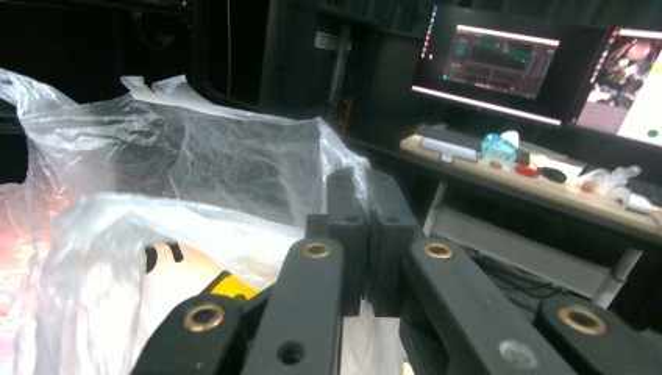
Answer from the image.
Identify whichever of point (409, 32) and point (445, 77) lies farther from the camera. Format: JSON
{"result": "point (409, 32)"}
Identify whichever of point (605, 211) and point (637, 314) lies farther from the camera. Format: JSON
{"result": "point (637, 314)"}
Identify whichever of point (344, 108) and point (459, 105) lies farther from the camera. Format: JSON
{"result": "point (344, 108)"}
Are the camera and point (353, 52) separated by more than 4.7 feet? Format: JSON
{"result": true}
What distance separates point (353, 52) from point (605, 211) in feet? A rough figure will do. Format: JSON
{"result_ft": 5}
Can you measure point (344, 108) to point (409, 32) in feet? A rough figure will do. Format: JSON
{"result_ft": 2}
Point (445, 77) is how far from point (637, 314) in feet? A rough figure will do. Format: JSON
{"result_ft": 5}
